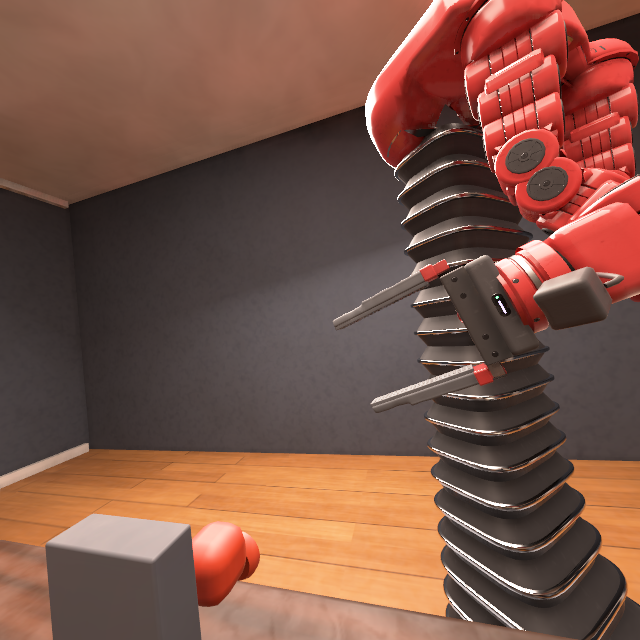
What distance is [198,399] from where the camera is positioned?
9.003ft

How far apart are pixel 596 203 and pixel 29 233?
4251mm

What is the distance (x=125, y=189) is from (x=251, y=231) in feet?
5.406

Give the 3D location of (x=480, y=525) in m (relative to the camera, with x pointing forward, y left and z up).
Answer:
(0.613, -0.355, -0.455)

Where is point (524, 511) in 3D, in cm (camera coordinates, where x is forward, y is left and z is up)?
(58.5, -43.2, -40.4)

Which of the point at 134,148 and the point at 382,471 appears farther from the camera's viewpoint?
the point at 134,148

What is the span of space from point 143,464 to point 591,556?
310.3 centimetres

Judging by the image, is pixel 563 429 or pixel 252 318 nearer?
pixel 563 429

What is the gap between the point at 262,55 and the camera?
177.1 cm

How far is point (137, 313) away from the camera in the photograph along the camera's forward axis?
296.3 cm

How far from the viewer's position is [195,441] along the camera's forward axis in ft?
9.042

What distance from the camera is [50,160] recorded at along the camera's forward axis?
249.5cm

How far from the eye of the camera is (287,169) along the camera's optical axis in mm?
2465

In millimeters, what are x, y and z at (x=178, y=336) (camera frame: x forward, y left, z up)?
(2811, 1435, -167)

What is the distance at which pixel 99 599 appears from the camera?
165 mm

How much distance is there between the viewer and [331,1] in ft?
4.985

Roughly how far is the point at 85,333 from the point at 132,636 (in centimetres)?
398.3

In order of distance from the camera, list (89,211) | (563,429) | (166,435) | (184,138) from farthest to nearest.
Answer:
(89,211) → (166,435) → (184,138) → (563,429)

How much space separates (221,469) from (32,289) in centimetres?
268.8

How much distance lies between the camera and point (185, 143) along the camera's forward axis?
2.473m

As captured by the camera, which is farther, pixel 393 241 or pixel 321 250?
pixel 321 250

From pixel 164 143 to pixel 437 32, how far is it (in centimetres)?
271.5

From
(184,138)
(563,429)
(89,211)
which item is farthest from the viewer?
(89,211)
